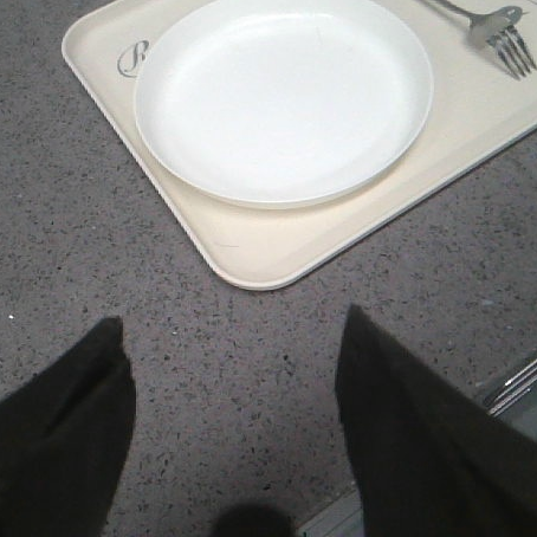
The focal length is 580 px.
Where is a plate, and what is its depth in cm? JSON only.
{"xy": [282, 94], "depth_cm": 37.7}
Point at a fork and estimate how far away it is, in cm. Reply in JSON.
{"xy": [495, 28], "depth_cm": 36.8}
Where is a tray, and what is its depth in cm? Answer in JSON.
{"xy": [260, 250], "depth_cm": 31.9}
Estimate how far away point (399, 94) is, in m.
0.361
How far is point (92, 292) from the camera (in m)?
0.318
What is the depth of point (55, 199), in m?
0.357
